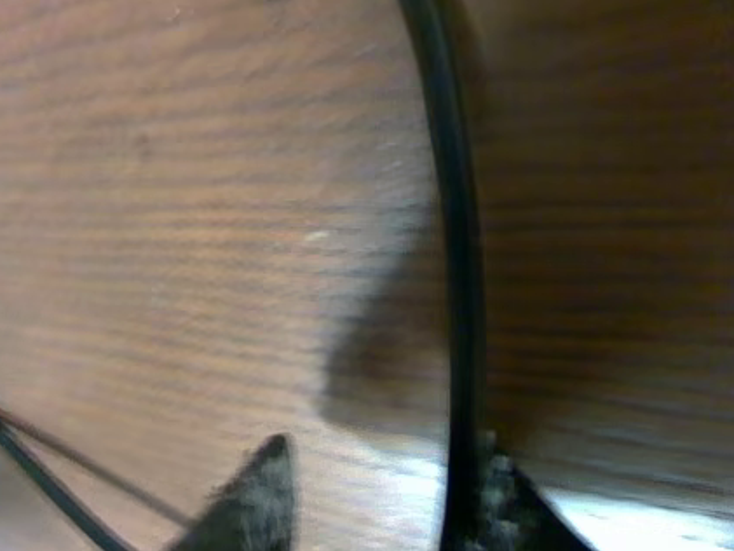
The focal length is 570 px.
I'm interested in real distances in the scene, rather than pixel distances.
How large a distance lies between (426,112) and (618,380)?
46 millimetres

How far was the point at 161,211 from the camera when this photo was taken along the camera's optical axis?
107 millimetres

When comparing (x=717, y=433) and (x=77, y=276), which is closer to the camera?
(x=717, y=433)

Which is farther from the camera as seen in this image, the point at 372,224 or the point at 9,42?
the point at 9,42

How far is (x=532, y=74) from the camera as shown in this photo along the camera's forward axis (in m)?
0.071

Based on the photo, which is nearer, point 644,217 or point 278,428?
point 644,217

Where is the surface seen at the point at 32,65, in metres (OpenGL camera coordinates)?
(-0.064, 0.040, -0.109)

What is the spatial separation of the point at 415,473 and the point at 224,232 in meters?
0.055

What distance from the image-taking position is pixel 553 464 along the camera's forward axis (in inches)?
3.47

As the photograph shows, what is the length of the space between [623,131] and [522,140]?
0.48 inches

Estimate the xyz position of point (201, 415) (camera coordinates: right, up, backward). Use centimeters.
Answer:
(-3.6, -3.1, -12.2)

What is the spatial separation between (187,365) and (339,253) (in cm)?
4.8

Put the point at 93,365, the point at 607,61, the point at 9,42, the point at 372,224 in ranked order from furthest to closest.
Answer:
the point at 93,365, the point at 9,42, the point at 372,224, the point at 607,61

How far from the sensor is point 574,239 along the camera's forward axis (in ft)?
0.247

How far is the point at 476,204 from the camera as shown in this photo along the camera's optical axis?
0.261 feet

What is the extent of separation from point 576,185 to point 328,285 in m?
0.042

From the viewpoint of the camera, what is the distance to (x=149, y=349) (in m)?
0.122

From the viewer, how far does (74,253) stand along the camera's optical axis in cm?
12.3

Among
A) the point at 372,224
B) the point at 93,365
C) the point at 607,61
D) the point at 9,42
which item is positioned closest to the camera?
the point at 607,61

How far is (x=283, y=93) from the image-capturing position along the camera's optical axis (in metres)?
0.087

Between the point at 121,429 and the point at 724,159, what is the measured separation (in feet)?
0.443

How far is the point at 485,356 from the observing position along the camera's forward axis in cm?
8.7

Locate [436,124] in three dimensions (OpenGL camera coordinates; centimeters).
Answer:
(1.0, 2.1, -7.8)
